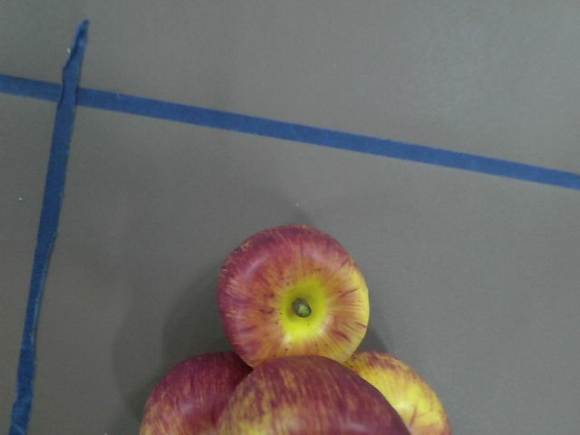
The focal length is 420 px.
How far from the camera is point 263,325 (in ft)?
0.573

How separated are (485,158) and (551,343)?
11.9 centimetres

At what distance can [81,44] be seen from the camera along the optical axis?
223 millimetres

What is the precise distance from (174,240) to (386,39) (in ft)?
0.542

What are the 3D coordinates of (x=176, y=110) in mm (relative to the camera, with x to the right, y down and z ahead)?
(-62, -59, 229)

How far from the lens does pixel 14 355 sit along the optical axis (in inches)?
8.69

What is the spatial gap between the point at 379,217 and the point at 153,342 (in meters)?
0.143

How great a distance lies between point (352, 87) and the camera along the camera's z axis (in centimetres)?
23.9

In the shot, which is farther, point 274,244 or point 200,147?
point 200,147

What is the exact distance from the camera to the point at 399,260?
0.243m

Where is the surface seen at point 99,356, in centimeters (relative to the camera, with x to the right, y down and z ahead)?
(-10.3, 7.4, 22.6)

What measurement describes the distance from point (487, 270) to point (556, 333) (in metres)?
0.060

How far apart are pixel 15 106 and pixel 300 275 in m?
0.176

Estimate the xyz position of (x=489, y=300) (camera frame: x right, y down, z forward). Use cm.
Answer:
(11.8, 4.8, 24.9)

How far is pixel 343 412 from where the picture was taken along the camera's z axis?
0.435ft

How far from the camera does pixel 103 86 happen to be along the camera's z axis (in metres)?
0.225

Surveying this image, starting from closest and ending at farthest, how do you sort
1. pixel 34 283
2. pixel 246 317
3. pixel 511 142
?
1. pixel 246 317
2. pixel 34 283
3. pixel 511 142

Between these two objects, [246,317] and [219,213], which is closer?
[246,317]

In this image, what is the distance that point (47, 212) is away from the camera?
22.2 cm

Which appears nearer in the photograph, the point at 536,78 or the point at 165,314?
the point at 165,314

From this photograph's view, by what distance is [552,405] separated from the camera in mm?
254

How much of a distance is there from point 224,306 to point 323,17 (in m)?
0.168

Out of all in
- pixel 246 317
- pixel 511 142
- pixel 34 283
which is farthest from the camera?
pixel 511 142
